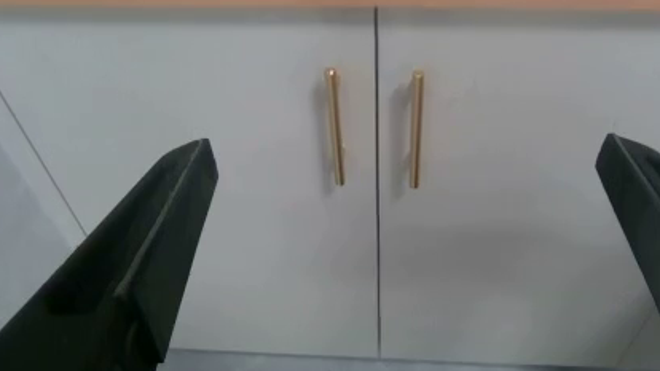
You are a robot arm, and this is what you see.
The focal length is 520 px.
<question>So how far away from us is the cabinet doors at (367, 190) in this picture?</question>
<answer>25.1 in</answer>
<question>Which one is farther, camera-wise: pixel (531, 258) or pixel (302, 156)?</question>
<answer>Pixel (531, 258)</answer>
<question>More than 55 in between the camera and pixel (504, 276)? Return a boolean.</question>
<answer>False</answer>
